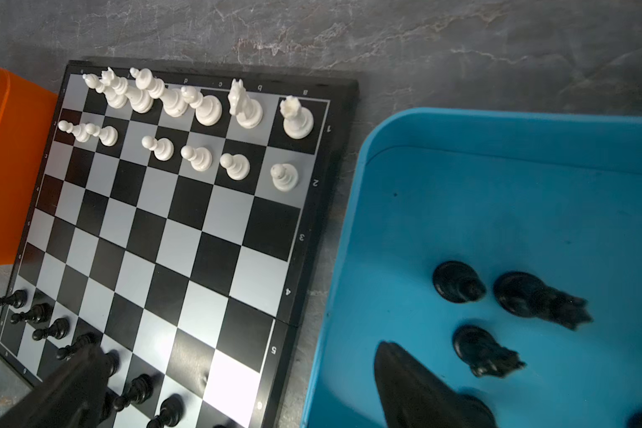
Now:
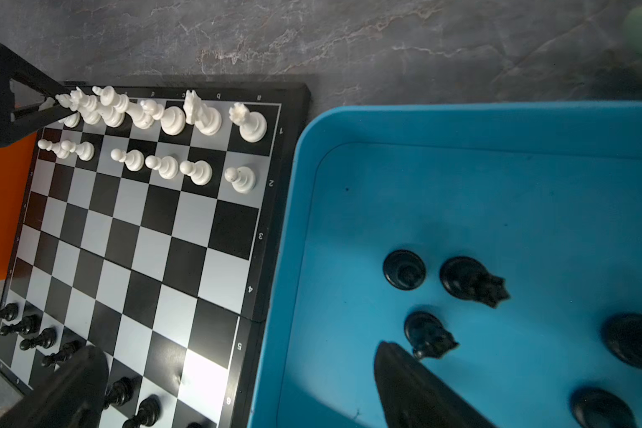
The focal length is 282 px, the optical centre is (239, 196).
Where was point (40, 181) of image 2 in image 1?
[55, 164]
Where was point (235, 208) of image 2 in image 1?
[274, 207]
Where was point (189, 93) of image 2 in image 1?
[236, 82]
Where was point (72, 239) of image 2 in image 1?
[90, 227]
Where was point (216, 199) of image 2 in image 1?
[252, 196]
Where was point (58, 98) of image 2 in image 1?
[85, 77]
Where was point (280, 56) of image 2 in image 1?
[325, 50]
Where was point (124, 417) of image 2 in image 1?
[146, 417]
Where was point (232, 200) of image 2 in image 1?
[271, 197]
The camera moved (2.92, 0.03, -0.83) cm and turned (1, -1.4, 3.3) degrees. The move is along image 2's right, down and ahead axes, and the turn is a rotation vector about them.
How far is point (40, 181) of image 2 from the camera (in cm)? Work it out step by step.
Match in image 1: (55, 164)
Lens distortion: small
With the camera's turn undone = (55, 164) rotated by (-1, 1.4, -3.3) degrees = (64, 180)
Disparity in x = 64 - 40 = 24 px
Pixels from centre = 64 - 239 = -175 px
Depth = (focal length * move right - pixels from centre * move ahead) / disparity = (282 * 2.92 - (-175) * (-0.83)) / 24 = (823.44 - 145.25) / 24 = 678.19 / 24 = 28.3 cm
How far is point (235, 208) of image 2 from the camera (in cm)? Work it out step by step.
Match in image 1: (274, 207)
Lens distortion: small
With the camera's turn undone = (274, 207) rotated by (-1, 1.4, -3.3) degrees = (282, 210)
Disparity in x = 282 - 235 = 47 px
Pixels from centre = 282 - 239 = 43 px
Depth = (focal length * move right - pixels from centre * move ahead) / disparity = (282 * 2.92 - 43 * (-0.83)) / 47 = (823.44 - (-35.69)) / 47 = 859.13 / 47 = 18.3 cm
